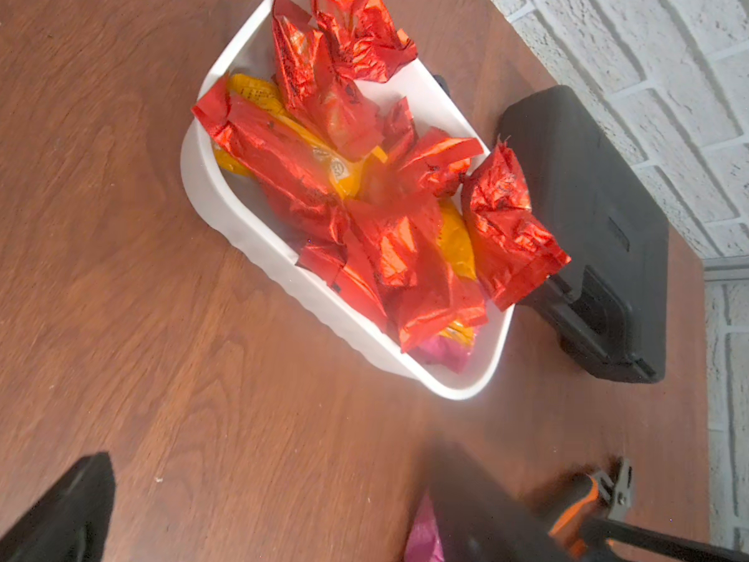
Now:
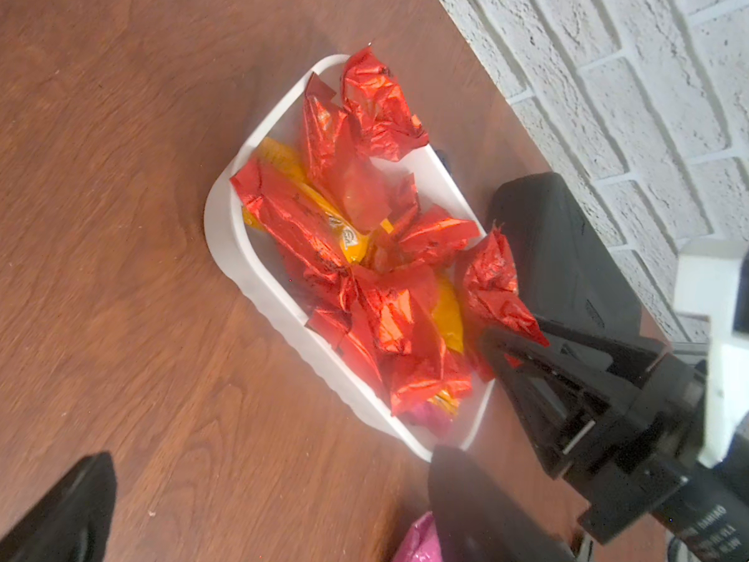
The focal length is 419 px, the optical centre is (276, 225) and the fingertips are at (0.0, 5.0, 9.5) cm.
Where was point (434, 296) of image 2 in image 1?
[437, 221]
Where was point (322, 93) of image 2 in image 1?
[294, 14]
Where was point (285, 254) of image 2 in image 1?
[268, 192]
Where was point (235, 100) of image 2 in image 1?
[203, 40]
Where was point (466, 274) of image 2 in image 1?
[472, 196]
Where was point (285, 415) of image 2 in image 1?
[292, 367]
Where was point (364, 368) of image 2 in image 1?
[366, 304]
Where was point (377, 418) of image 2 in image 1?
[390, 361]
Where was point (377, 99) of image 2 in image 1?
[354, 10]
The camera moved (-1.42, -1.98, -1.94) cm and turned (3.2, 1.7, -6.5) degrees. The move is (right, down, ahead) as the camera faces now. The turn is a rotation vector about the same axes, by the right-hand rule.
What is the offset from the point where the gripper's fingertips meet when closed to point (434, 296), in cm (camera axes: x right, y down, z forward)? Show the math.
Same point in image 1: (437, 221)
Lens distortion: small, but non-square pixels can throw off triangulation
Depth by eye ≈ 25.9 cm
Right of the camera ≈ 9.8 cm
Down from the camera ≈ 4.1 cm
Offset = (right, down, depth) − fingertips = (9.8, 4.1, 25.9) − (0.0, 5.0, 9.5) = (9.8, -0.9, 16.4) cm
Would the fingertips close on that exact spot? no
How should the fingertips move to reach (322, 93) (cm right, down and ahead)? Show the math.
Same point in image 1: (294, 14)
Lens distortion: small
Without the rotation = (294, 14) rotated by (-3.2, -1.7, 6.5) degrees = (303, 45)
Parallax in y = 45 − 93 = -48 px
Pixels from centre = 45 − 225 = -180 px
Depth = (focal length × move down − pixels from centre × move ahead) ÷ parallax = (419 × (-1.98) − (-180) × (-1.94)) ÷ (-48) = (-829.62 − 349.2) ÷ (-48) = -1178.82 ÷ (-48) = 24.6 cm
Right of the camera ≈ 2.7 cm
Down from the camera ≈ -7.2 cm
Offset = (right, down, depth) − fingertips = (2.7, -7.2, 24.6) − (0.0, 5.0, 9.5) = (2.7, -12.2, 15.1) cm
Would the fingertips close on that exact spot? no
